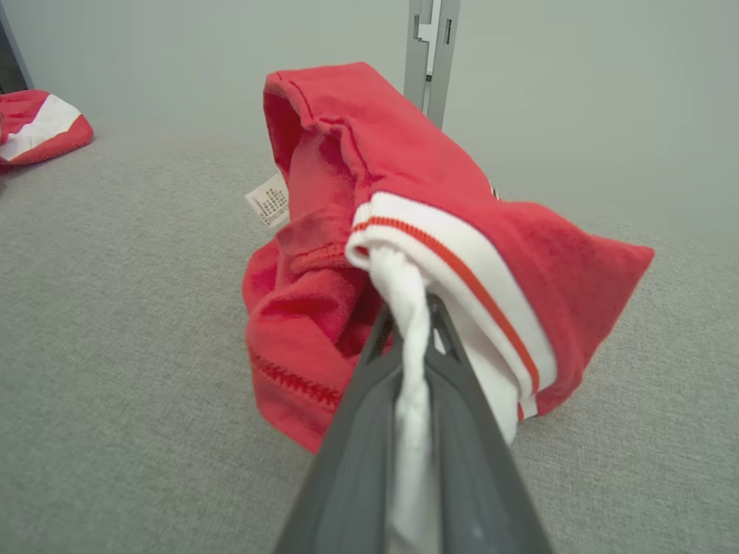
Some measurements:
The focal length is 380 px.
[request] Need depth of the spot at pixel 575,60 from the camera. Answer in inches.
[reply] The spot at pixel 575,60 sits about 22.0 inches away.
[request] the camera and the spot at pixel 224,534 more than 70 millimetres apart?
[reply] Yes.
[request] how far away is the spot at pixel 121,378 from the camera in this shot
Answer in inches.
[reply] Its depth is about 8.1 inches.
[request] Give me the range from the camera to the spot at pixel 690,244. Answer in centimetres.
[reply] I'd say 33.0 centimetres.
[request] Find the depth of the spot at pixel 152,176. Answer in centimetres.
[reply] Somewhere near 37.7 centimetres.
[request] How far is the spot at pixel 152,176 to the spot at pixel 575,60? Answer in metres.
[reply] The distance is about 0.606 metres.
